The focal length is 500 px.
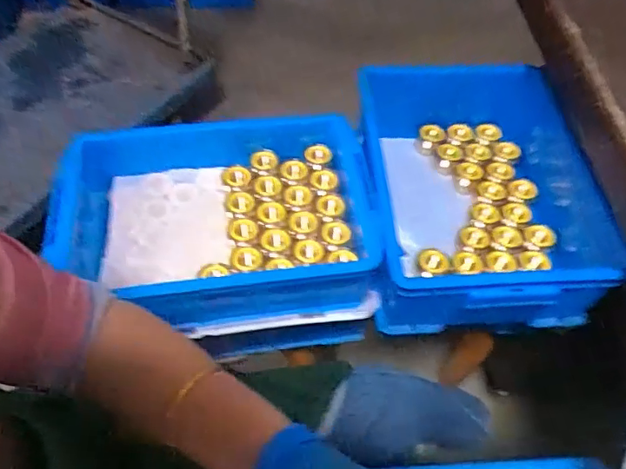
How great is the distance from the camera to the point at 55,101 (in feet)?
4.353

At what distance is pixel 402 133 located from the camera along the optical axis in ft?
2.514

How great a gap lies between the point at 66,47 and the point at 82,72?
86mm

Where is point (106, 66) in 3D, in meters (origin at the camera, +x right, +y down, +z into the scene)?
(-0.568, -0.462, 1.381)

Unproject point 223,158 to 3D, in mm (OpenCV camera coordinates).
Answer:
(-119, -101, 666)

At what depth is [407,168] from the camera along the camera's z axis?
2.469ft

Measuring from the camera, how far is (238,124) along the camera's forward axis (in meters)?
0.623

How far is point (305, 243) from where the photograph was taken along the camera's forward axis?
0.588m

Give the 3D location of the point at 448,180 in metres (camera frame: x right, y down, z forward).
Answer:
(0.195, -0.078, 0.725)

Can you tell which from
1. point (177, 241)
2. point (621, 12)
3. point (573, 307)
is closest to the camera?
point (573, 307)

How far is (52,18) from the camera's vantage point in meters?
1.463

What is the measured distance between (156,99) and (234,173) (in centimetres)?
88.8

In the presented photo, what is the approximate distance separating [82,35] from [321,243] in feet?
3.924

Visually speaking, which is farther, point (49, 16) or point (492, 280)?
point (49, 16)

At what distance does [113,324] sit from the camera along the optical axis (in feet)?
1.215

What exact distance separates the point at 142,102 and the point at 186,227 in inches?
35.57

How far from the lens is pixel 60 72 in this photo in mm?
1336

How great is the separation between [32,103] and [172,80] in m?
0.362

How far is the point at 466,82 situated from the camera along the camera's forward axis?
676mm

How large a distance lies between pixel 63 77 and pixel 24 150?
224 mm

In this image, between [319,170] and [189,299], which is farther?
[319,170]

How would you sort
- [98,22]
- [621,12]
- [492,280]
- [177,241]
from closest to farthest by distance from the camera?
[492,280] → [177,241] → [621,12] → [98,22]

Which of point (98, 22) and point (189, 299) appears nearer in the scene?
point (189, 299)
